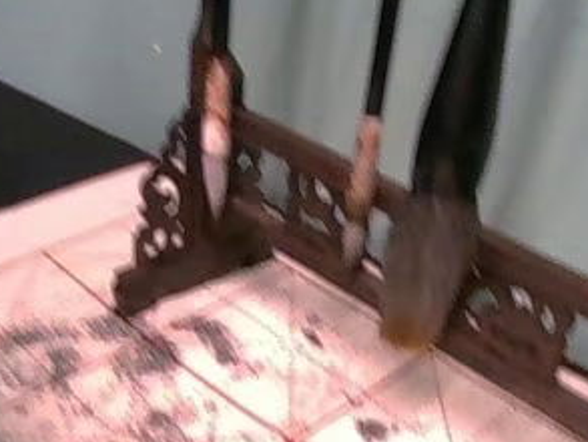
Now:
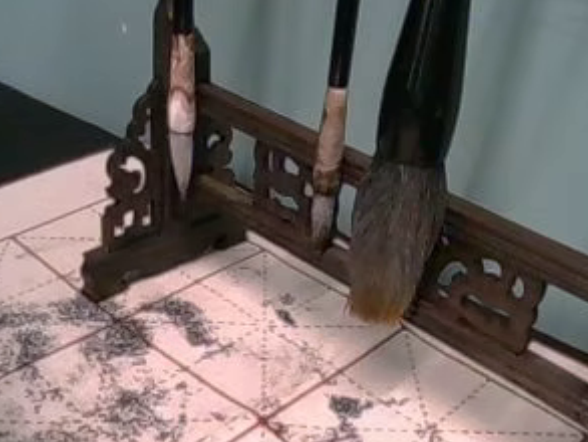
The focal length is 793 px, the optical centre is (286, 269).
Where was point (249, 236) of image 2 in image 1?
[277, 254]
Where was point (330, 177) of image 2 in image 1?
[361, 204]
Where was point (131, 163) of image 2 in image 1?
[164, 184]
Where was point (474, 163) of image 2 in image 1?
[504, 190]
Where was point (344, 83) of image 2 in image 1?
[378, 111]
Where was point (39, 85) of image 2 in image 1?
[71, 100]
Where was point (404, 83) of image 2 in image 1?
[439, 117]
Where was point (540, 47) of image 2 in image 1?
[572, 77]
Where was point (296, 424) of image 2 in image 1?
out of view
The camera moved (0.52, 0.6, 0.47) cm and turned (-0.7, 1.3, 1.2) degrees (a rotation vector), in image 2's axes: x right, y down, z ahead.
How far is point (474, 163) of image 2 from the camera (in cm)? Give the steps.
Match in image 1: (504, 190)
Lens distortion: small
Without the rotation = (504, 190) rotated by (0.7, -1.3, -1.2) degrees = (483, 176)
Parallax in y = 176 - 163 = 13 px
Pixels from centre = 176 - 269 = -93 px
Depth = (focal length * move down - pixels from centre * move ahead) / parallax = (793 * 0.6 - (-93) * 0.47) / 13 = (475.8 - (-43.71)) / 13 = 519.51 / 13 = 40.0 cm
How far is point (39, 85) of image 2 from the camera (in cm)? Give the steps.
Match in image 1: (71, 100)
Lens distortion: small
Without the rotation = (71, 100) rotated by (0.7, -1.3, -1.2) degrees = (47, 93)
Parallax in x = 47 - 39 = 8 px, too small to triangulate
Depth by eye ~ 61.4 cm
